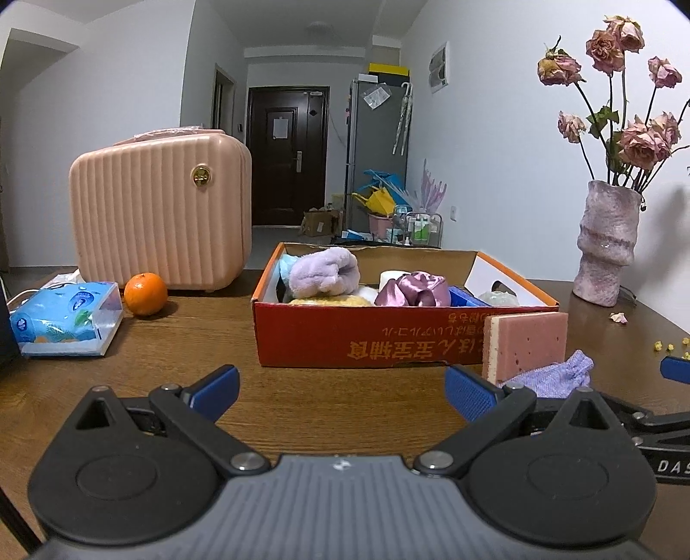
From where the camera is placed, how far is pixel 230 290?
472mm

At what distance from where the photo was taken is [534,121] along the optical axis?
95.3cm

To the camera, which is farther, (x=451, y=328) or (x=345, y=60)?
(x=345, y=60)

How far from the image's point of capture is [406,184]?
282.6 centimetres

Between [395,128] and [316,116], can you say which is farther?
[316,116]

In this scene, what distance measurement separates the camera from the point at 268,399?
0.849 ft

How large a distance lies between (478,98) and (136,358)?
1.78m

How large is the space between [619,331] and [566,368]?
307mm

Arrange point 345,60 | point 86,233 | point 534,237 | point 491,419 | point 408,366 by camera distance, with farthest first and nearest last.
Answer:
point 345,60 > point 534,237 > point 86,233 > point 408,366 > point 491,419

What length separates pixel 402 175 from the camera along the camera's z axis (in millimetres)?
2874

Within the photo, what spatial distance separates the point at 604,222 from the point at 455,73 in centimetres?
168.0

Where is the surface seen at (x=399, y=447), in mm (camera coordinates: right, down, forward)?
(41, 118, 216)

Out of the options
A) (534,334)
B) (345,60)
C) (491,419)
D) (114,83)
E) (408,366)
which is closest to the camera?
(491,419)

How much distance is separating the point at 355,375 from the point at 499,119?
1.44m

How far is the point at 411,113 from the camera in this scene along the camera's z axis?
261.3cm

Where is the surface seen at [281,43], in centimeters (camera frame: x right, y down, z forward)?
(-82.7, -328.6, 335.3)

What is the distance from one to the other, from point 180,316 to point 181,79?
2593 mm

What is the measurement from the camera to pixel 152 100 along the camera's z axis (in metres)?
1.99

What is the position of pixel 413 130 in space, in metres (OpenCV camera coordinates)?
(0.625, -1.400, 2.584)

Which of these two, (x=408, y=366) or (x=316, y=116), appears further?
(x=316, y=116)

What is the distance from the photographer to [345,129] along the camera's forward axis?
13.985 feet

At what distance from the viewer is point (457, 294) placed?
0.36 metres

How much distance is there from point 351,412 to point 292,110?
4.72m
